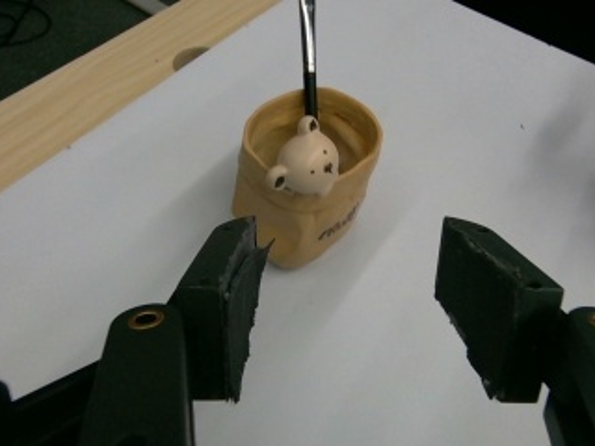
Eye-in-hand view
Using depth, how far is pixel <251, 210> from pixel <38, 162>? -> 0.191 metres.
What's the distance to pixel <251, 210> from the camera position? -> 0.227 metres.
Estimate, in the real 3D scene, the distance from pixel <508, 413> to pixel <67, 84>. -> 0.412 metres.
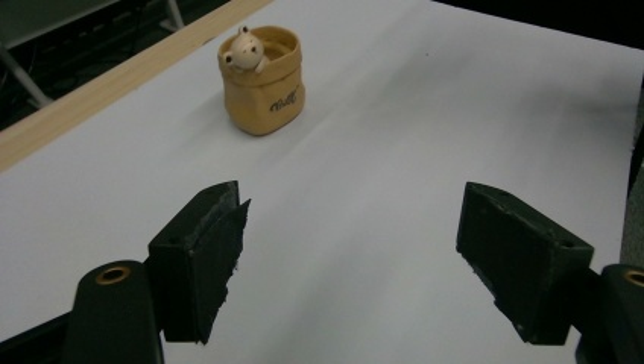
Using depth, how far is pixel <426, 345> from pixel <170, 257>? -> 0.208 metres.
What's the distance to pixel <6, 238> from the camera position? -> 0.274 metres.
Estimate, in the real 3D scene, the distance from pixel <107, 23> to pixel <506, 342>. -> 2.298 metres.
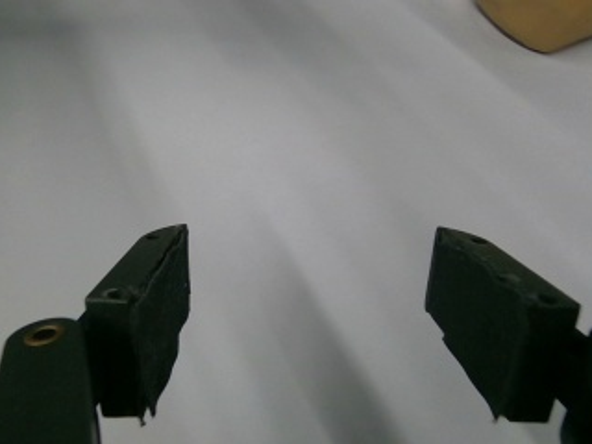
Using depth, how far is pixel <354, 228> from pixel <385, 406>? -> 0.073 metres.
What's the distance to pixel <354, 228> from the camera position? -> 0.182 metres.
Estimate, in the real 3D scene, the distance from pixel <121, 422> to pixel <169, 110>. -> 0.166 metres.
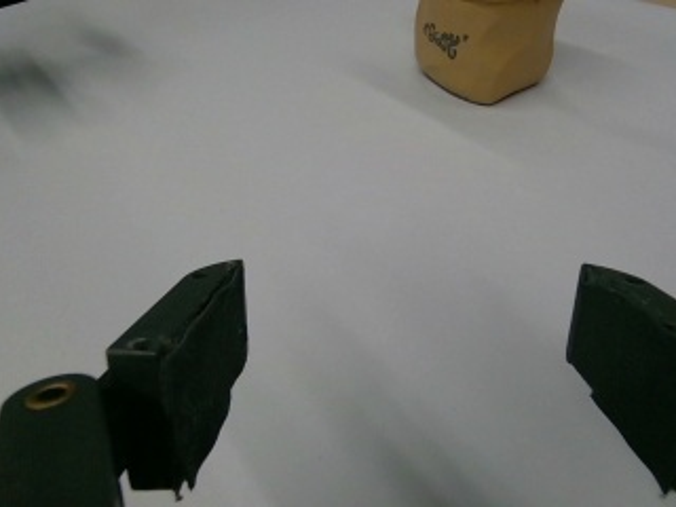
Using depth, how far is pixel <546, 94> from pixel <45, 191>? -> 0.296 metres.
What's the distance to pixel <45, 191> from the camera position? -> 0.268 metres.
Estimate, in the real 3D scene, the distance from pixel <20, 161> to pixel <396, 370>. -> 0.272 metres.
